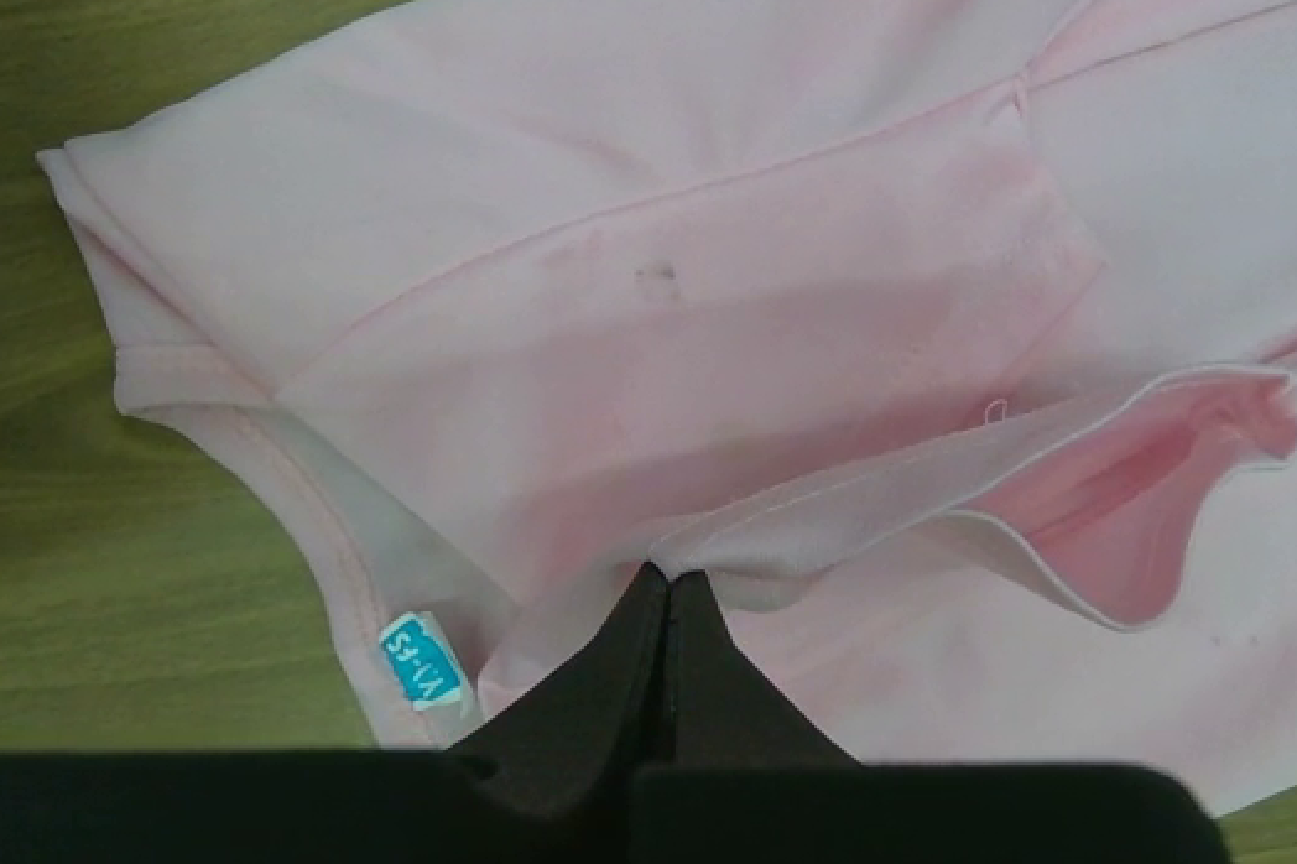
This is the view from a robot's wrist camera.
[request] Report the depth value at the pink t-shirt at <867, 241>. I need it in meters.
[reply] 0.223 meters
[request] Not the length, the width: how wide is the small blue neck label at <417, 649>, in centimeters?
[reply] 1.4 centimeters
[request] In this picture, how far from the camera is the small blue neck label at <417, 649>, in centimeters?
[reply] 23.1 centimeters
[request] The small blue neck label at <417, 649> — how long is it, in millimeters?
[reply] 23 millimeters
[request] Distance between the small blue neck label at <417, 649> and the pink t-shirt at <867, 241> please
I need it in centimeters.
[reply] 14.3 centimeters
